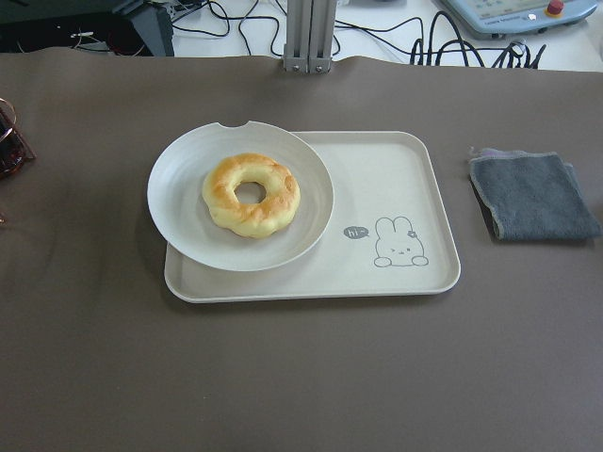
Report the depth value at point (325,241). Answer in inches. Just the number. 18.9
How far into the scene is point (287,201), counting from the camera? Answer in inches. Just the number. 18.5
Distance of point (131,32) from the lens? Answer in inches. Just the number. 27.8
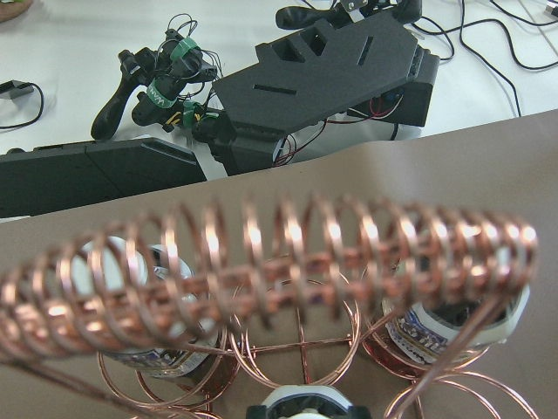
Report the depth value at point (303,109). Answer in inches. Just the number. 17.7
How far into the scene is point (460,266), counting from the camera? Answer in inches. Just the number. 5.3
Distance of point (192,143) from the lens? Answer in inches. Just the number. 23.8
